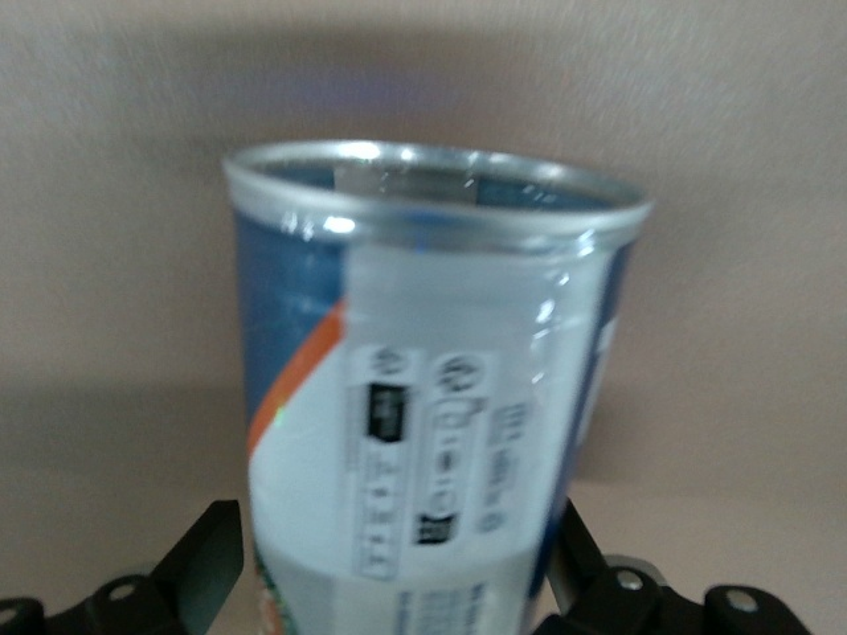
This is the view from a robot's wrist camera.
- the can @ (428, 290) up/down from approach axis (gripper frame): Up 7.3 cm
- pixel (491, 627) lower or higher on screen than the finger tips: Lower
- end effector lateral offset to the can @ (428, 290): Right 1.0 cm
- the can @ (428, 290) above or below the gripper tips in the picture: Above
